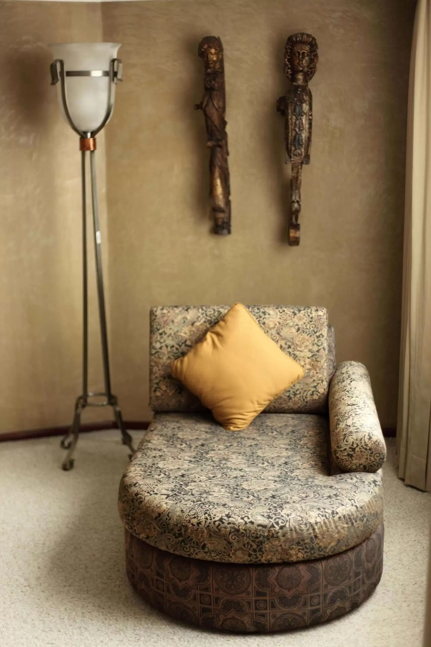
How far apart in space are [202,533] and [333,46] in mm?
2538

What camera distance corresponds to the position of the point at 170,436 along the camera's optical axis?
2.88 metres

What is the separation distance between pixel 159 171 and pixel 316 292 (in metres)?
1.05

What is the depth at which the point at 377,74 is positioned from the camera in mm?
3621

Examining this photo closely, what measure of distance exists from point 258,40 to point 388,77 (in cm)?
67

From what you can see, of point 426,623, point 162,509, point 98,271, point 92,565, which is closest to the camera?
point 426,623

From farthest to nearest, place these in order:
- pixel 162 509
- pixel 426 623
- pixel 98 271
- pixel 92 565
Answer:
pixel 98 271
pixel 92 565
pixel 162 509
pixel 426 623

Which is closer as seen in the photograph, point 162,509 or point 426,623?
point 426,623

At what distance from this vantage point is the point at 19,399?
397 centimetres

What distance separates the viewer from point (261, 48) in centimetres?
365

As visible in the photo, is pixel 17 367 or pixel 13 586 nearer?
pixel 13 586

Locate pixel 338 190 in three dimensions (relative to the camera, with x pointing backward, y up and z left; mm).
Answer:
(-3756, 687, -633)

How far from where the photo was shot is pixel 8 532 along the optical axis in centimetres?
298

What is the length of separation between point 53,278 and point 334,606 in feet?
7.66

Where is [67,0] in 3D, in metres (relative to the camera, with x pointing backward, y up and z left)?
(-3.67, 1.63, 0.75)

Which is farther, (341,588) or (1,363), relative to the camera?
(1,363)

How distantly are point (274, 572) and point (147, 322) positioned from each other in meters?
2.03

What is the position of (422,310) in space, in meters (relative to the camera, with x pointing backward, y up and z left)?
(-3.29, 0.06, -0.93)

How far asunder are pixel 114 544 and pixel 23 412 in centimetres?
134

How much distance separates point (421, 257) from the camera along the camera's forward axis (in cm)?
328

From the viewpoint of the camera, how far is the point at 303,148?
353cm

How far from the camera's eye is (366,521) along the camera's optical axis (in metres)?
2.30

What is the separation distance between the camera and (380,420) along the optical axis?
12.9 feet
